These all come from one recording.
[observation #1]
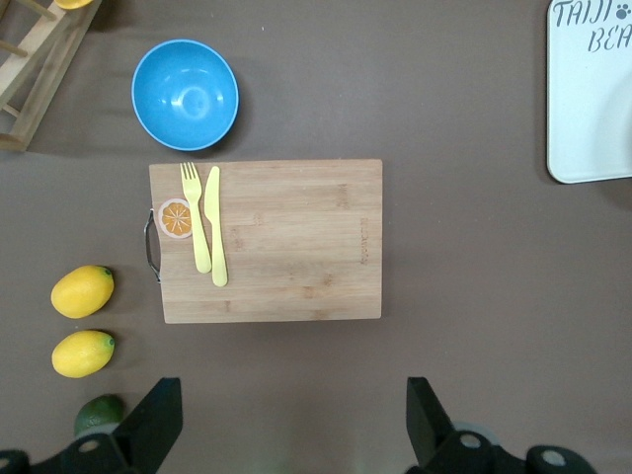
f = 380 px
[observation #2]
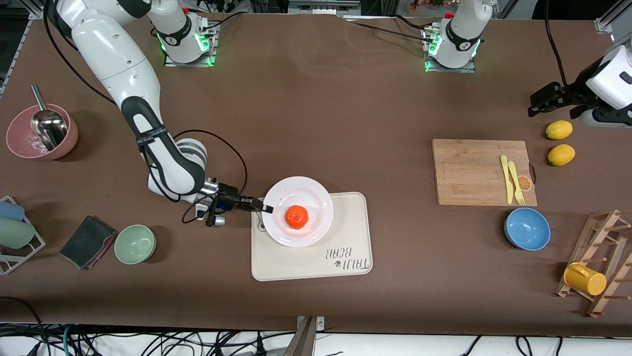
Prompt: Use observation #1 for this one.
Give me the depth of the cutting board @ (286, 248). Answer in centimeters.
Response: 55.7

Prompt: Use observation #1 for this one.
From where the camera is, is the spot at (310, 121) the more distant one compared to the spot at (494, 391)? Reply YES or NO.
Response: NO

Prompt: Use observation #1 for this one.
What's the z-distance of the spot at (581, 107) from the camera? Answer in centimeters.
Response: 54.2

